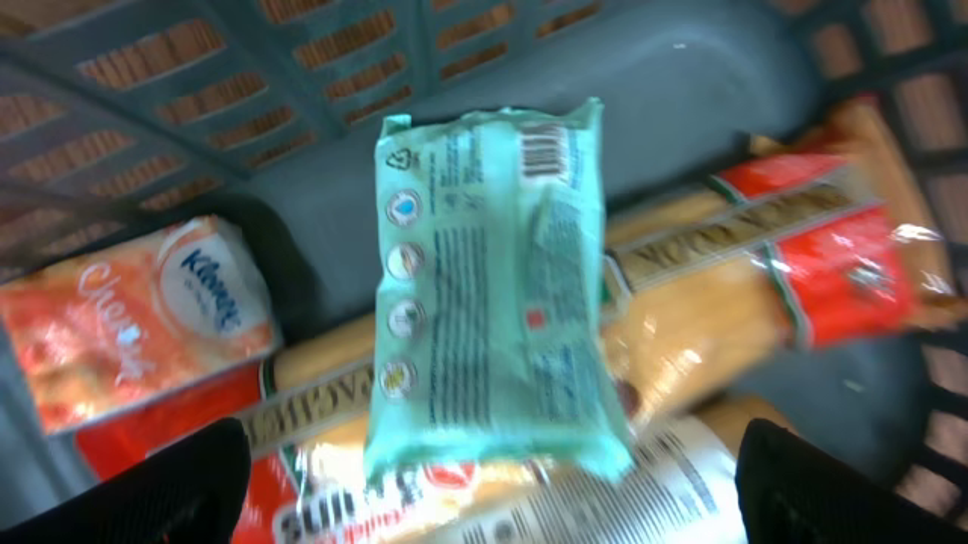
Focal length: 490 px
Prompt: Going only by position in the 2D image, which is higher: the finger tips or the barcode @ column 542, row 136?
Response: the barcode @ column 542, row 136

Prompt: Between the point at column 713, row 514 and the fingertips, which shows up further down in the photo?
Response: the point at column 713, row 514

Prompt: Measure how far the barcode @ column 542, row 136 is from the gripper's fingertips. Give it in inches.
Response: 4 in

